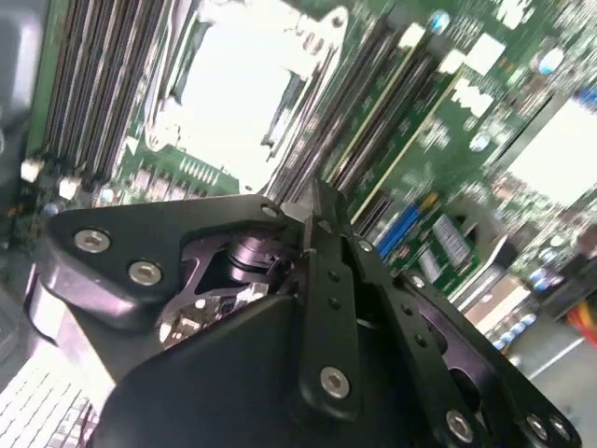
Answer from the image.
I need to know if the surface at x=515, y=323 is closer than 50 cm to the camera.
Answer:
Yes
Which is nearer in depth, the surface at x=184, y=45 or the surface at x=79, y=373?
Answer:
The surface at x=79, y=373
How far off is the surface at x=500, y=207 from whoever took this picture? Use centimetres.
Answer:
Roughly 20.7 cm
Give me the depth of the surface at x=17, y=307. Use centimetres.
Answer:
Roughly 19.7 cm
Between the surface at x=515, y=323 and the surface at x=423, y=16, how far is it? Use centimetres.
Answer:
Roughly 19.7 cm
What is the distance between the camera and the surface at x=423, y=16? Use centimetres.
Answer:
Roughly 16.2 cm
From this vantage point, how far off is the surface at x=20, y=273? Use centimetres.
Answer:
Roughly 22.8 cm
